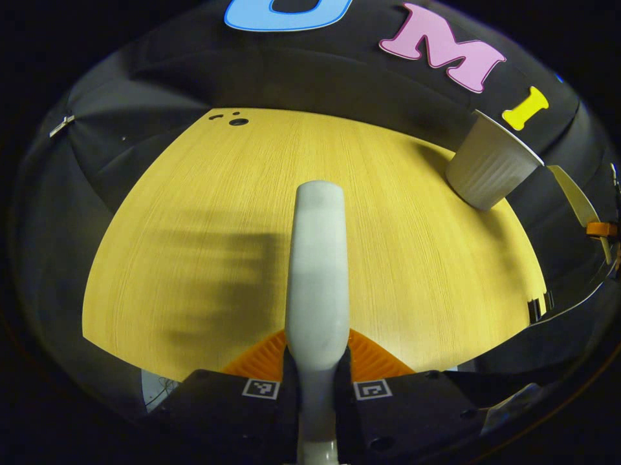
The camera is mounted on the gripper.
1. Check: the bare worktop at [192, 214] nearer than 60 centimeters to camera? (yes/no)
yes
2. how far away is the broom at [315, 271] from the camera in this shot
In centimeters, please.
11.9 centimeters
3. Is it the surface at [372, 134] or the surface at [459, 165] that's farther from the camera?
the surface at [372, 134]
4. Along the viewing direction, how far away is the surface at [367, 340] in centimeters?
11.3 centimeters
